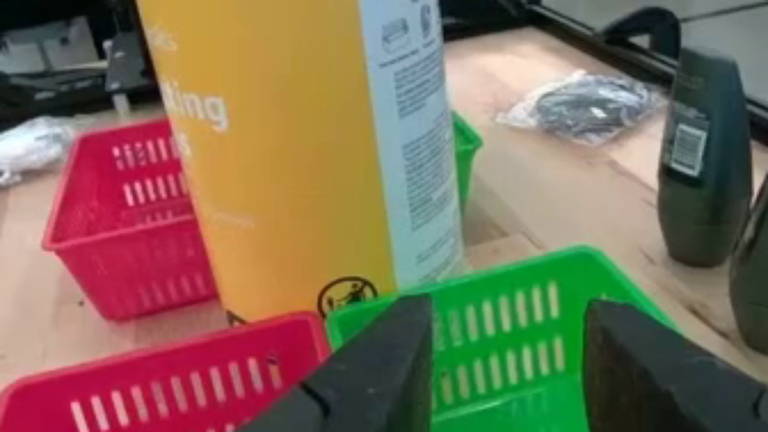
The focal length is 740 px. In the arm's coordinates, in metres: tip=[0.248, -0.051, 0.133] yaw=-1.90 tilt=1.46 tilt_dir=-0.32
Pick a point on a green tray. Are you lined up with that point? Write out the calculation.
Green tray: pixel (529, 341)
Spot straight below the gripper: below the picture
Offset right in the picture ≈ 0.014 m
Offset up in the picture ≈ 0.154 m
Picture right, in the arm's axes = (cos(yaw), sin(yaw)) = (cos(-1.90), sin(-1.90)) = (-0.323, -0.946)
Picture up, in the arm's axes = (-sin(yaw), cos(yaw)) = (0.946, -0.323)
Move = offset right * picture right + offset up * picture up = 0.014 * (-0.323, -0.946) + 0.154 * (0.946, -0.323) = (0.141, -0.063) m
Goal = tip + move = (0.248, -0.051) + (0.141, -0.063) = (0.389, -0.114) m
Length of the move = sqrt(0.141^2 + (-0.063)^2) = 0.154 m
Lined up (within 0.02 m)? 0.154 >= 0.02, so no
